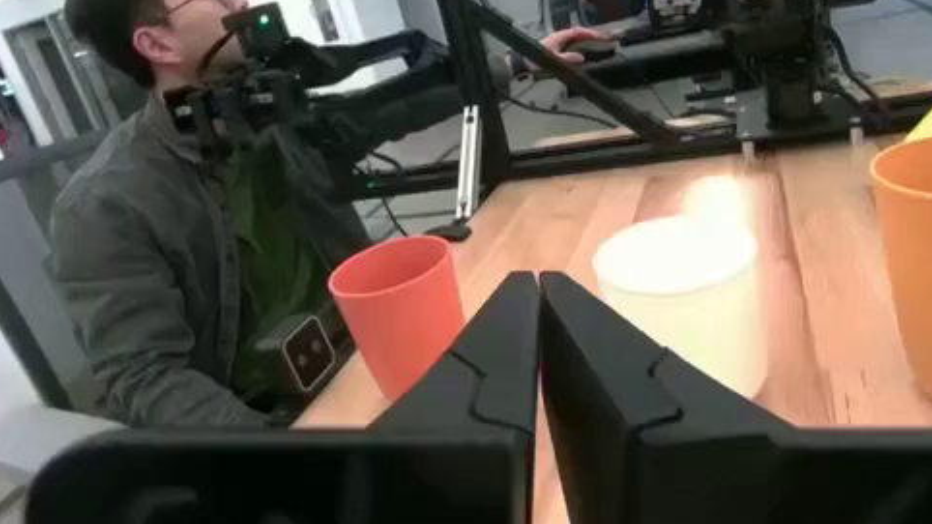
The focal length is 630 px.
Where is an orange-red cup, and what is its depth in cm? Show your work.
Pixel: (418, 296)
Edge pixels: (353, 338), (457, 287)
Apparent size = √((457 - 353)² + (338 - 287)²) = 116 px
Actual size ≈ 6.9 cm
Depth = focal length · actual size / apparent size = 630 · 6.9 / 116 = 37.5 cm
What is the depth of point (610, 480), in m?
0.07
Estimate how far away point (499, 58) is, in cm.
82.3
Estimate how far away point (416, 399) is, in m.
0.06
